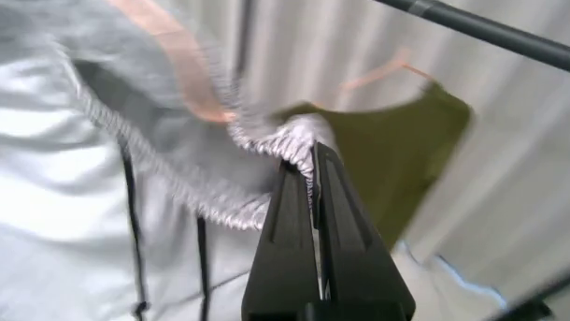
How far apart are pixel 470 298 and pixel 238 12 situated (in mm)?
1656

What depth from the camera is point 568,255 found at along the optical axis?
109.5 cm

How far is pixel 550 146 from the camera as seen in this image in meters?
0.926

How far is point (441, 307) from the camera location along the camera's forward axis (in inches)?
51.54

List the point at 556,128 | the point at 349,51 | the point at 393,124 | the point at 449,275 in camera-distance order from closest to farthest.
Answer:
the point at 393,124 < the point at 556,128 < the point at 349,51 < the point at 449,275

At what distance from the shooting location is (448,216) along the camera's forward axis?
49.04 inches

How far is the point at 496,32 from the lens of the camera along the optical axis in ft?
1.325

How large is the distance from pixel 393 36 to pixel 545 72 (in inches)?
17.07

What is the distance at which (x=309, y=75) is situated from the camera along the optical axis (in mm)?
1282

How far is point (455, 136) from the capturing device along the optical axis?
592 mm

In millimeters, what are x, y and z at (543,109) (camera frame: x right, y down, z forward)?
(762, -148, 889)

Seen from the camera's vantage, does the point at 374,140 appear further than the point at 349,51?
No

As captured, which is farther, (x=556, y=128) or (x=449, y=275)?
(x=449, y=275)

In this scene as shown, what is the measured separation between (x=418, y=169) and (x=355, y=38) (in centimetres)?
66.6

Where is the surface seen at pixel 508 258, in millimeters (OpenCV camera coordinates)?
(917, 403, 1231)

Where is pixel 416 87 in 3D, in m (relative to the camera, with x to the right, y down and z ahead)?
(0.454, -0.253, 1.048)

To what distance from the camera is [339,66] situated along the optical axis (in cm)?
119.0

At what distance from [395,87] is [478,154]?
37.0 cm

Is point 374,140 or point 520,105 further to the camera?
point 520,105

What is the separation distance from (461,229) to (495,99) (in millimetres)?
577

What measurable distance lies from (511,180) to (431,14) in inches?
35.32

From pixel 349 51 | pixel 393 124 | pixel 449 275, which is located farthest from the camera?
pixel 449 275

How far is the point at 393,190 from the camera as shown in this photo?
2.088 ft
